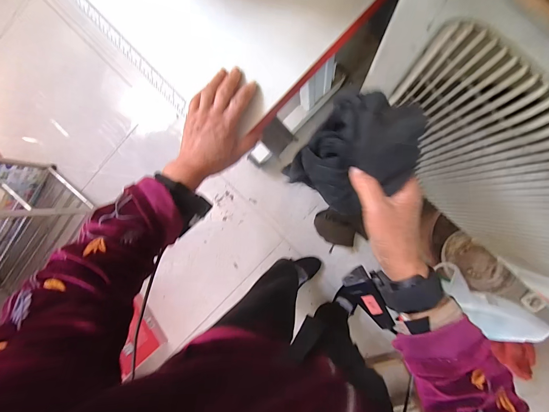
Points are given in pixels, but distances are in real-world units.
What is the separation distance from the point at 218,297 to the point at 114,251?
37.42 inches

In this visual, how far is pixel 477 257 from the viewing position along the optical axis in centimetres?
87.6

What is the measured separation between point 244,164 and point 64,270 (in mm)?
937

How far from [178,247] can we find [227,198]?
30.0 cm

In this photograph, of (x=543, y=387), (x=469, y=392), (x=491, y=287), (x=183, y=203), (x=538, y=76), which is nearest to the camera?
(x=538, y=76)

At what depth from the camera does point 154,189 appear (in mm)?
333

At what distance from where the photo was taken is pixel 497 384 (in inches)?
10.07

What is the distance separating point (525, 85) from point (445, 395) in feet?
0.930

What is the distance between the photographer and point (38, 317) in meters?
0.208

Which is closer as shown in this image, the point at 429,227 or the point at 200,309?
the point at 429,227

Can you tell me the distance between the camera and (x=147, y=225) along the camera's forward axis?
317 mm

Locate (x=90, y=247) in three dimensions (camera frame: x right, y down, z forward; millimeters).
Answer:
(-186, 42, 289)

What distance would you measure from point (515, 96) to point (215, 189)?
1.047 meters

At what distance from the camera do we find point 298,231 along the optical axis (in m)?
1.153

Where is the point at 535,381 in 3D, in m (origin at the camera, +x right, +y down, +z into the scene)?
(1.018, 0.682, 1.111)

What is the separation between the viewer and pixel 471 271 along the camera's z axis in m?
0.871

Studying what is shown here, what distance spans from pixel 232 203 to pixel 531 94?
103.2cm

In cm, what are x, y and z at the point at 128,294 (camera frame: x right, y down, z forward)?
(-15.6, 9.5, 30.6)

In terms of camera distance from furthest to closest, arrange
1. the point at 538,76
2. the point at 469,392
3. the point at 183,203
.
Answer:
1. the point at 183,203
2. the point at 469,392
3. the point at 538,76

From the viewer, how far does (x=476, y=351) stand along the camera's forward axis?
264 mm

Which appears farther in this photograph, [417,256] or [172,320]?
[172,320]

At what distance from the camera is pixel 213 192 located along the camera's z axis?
1192 millimetres

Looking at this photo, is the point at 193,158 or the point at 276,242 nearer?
the point at 193,158
